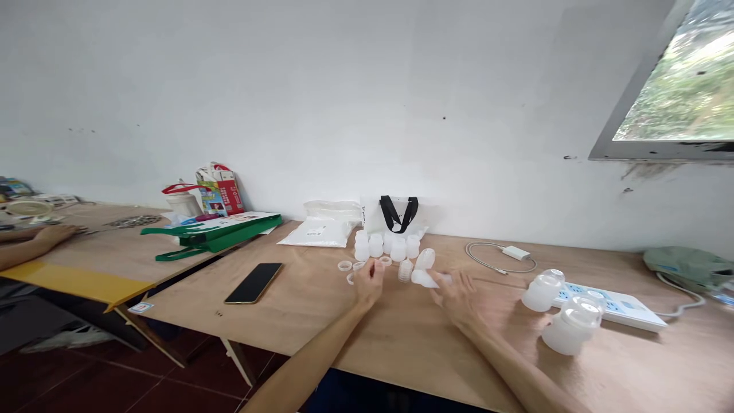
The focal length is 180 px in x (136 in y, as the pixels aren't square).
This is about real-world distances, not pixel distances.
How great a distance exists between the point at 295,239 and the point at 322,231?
11.3 centimetres

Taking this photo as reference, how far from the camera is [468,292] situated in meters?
0.368

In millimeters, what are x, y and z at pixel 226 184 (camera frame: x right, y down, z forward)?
(-694, -152, 871)

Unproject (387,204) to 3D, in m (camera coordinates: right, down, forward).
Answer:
(0.051, -0.015, 0.600)

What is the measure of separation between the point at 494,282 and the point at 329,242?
1.789ft

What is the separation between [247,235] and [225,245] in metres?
0.094

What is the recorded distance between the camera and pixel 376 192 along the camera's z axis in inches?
30.49

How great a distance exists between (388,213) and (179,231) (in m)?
0.750

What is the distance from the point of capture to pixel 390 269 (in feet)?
1.947

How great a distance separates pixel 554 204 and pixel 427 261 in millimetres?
598

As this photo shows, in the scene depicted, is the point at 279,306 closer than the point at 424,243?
Yes

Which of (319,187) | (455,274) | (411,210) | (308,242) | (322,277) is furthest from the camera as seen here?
(319,187)

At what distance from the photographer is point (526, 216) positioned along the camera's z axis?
0.720 m

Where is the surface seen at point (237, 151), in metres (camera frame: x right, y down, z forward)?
(-0.649, -0.362, 0.883)

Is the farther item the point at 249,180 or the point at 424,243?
the point at 249,180

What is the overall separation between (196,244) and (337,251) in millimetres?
569

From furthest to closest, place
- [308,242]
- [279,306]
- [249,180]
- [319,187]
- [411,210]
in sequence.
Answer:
[249,180], [319,187], [308,242], [411,210], [279,306]

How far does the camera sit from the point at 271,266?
1.985 ft

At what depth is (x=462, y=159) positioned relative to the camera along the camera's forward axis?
0.677m

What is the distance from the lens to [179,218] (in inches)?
31.96

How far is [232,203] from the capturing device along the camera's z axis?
91.0 centimetres

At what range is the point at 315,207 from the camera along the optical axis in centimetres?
89.2

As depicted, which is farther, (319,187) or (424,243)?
(319,187)
